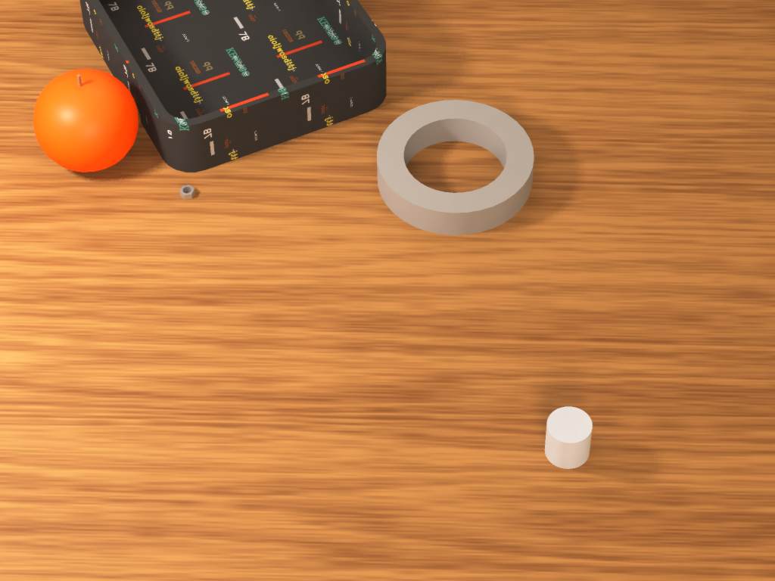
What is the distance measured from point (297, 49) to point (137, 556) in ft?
1.57

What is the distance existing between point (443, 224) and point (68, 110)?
0.930 feet

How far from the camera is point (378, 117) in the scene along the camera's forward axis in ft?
5.23

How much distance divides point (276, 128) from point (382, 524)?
0.35m

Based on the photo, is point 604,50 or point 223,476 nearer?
point 223,476

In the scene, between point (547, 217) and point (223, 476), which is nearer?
point (223, 476)

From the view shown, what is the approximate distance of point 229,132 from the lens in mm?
1544

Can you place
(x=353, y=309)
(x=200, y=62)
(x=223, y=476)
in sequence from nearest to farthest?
(x=223, y=476) → (x=353, y=309) → (x=200, y=62)

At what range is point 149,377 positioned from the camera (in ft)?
4.70

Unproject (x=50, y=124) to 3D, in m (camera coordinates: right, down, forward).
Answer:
(-0.244, -0.120, 1.514)

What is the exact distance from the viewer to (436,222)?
4.947 feet

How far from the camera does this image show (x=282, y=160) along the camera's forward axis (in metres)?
1.57

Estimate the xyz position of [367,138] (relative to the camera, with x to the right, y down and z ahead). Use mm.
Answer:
(-15, -115, 1580)

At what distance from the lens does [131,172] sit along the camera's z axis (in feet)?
5.12

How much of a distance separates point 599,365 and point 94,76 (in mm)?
425

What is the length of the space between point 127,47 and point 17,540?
1.516 ft

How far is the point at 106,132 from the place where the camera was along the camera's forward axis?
1514 mm

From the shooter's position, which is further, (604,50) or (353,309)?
(604,50)

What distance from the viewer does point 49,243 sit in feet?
4.97

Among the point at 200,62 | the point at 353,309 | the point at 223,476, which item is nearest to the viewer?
the point at 223,476

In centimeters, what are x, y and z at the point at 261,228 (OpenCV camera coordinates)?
(-9.2, -4.5, 152.2)

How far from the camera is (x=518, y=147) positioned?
1.54 metres

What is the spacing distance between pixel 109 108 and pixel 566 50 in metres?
0.37
